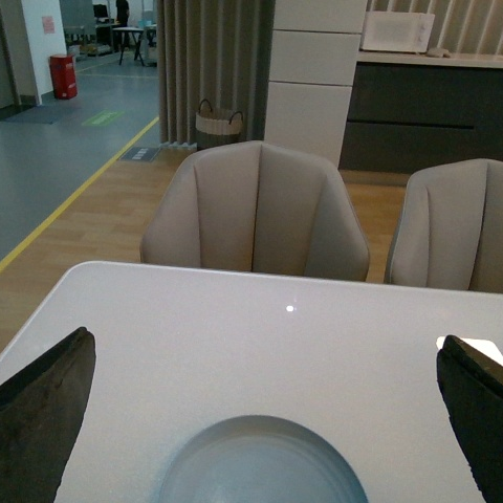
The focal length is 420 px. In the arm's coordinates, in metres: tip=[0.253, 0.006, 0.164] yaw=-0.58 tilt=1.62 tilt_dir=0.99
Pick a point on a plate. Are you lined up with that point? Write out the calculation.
Plate: at (248, 458)
Spot straight below the gripper: below the picture
Gap right in the picture ≈ 0.029 m
Gap up in the picture ≈ 0.217 m
Picture right, in the arm's axes = (cos(yaw), sin(yaw)) = (cos(-0.58), sin(-0.58)) = (0.836, -0.548)
Picture up, in the arm's axes = (-sin(yaw), cos(yaw)) = (0.548, 0.836)
Move = gap right · picture right + gap up · picture up = 0.029 · (0.836, -0.548) + 0.217 · (0.548, 0.836) = (0.143, 0.166) m
Target = tip + move = (0.253, 0.006) + (0.143, 0.166) = (0.396, 0.172) m
Distance to move = √(0.143² + 0.166²) = 0.219 m
Lined up (within 0.02 m)? 0.219 ≥ 0.02, so no
